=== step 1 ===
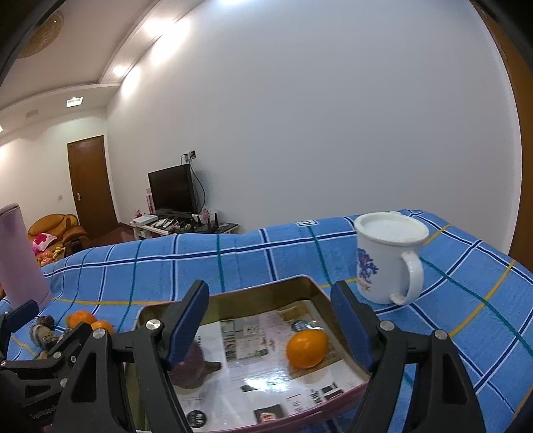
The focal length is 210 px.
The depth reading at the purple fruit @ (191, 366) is 13.5 cm.
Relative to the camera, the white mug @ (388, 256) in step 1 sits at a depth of 19.5 cm.
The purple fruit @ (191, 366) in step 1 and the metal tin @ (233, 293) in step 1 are 9.5 cm apart.
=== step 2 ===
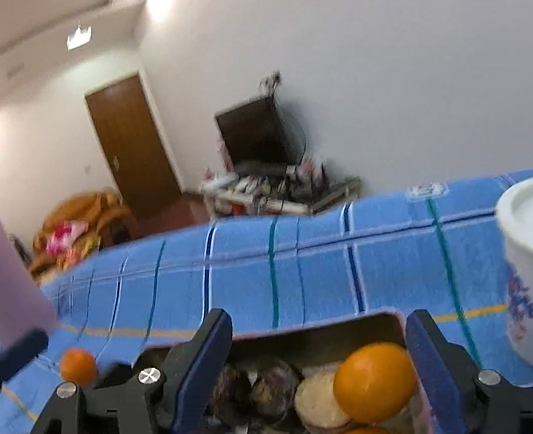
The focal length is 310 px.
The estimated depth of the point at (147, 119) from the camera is 424.4 cm.
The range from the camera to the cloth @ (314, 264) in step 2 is 26.7 cm.
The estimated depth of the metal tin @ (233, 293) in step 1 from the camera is 21.4 cm.
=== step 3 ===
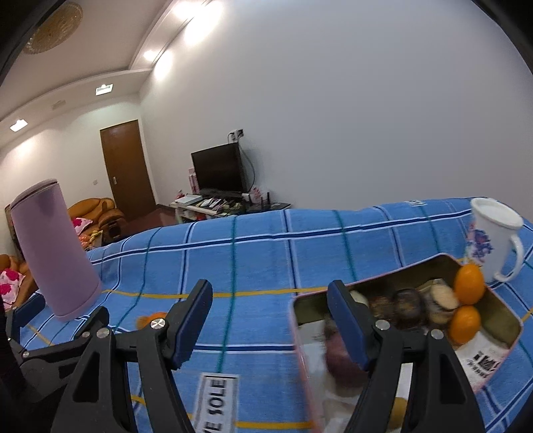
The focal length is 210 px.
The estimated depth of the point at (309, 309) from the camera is 18.0 cm.
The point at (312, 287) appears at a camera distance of 24.2 cm.
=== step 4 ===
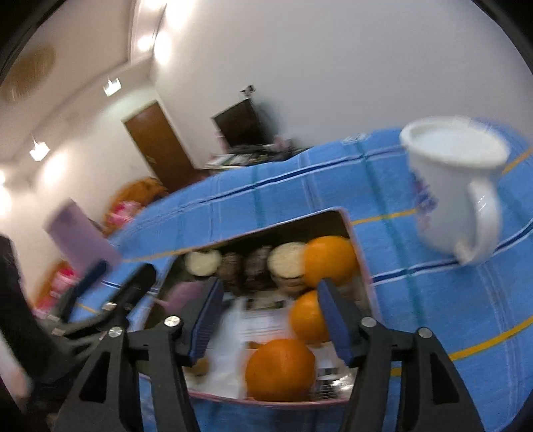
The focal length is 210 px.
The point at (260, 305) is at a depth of 18.5 cm.
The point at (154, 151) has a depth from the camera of 368.2 cm.
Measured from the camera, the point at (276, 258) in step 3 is 27.1 cm away.
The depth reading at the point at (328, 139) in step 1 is 106.2 cm.
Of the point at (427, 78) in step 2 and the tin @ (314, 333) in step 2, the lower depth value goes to the tin @ (314, 333) in step 2.
